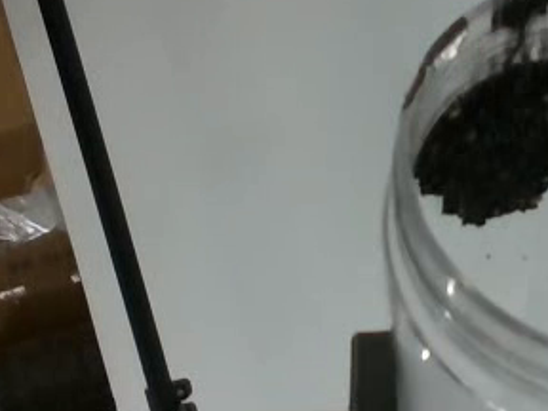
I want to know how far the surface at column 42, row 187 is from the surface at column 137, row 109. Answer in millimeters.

243 millimeters.

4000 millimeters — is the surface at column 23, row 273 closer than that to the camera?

Yes.

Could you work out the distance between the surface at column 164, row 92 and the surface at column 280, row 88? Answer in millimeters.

102 millimeters.

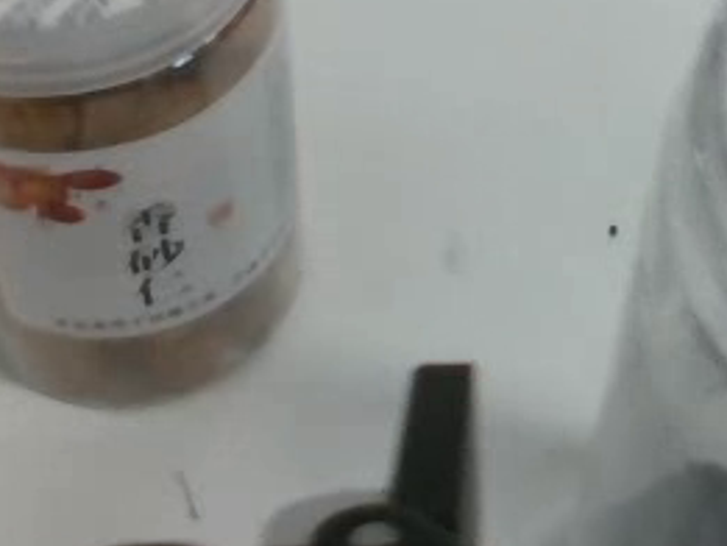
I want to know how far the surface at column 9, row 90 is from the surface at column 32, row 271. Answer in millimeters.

52 millimeters.

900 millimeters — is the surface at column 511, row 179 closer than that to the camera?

Yes.

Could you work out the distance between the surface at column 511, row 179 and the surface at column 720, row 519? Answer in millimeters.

174 millimeters.

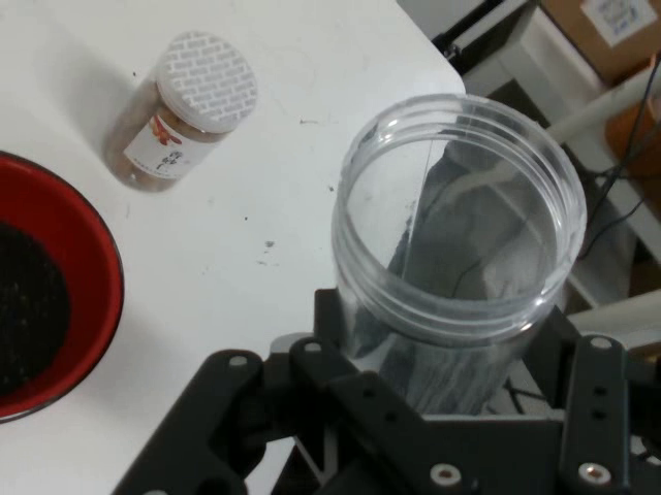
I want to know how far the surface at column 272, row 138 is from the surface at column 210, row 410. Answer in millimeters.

472 millimeters.

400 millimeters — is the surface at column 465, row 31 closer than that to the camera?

No.

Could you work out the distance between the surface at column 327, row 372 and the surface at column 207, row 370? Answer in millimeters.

26 millimeters.

